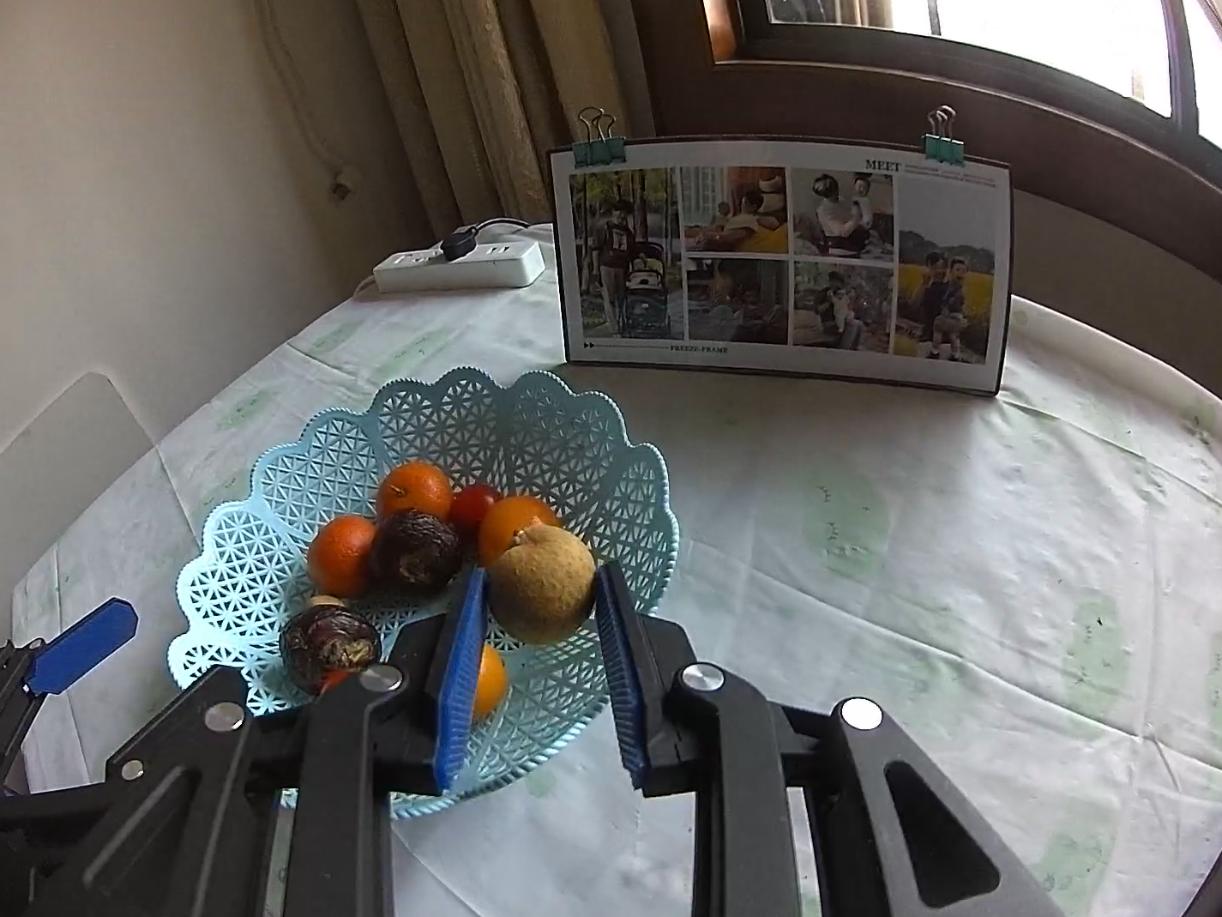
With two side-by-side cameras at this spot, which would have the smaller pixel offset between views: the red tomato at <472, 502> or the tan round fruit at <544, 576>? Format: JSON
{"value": "the red tomato"}
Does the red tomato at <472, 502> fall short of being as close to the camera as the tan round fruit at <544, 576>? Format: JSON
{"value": "yes"}
